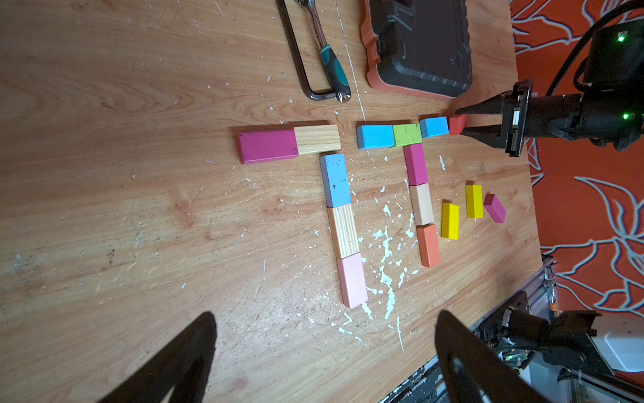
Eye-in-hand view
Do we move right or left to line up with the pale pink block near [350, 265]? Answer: Right.
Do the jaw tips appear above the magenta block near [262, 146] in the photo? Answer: No.
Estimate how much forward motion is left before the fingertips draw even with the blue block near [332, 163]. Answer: Approximately 0.200 meters.
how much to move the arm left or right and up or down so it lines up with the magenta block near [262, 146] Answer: Left 0.065 meters / up 0.025 meters.
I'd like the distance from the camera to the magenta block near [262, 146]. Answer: Approximately 0.235 meters.
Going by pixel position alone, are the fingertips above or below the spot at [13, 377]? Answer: Above.
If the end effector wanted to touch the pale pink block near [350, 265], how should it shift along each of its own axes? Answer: Right 0.031 meters / down 0.113 meters / forward 0.153 meters.
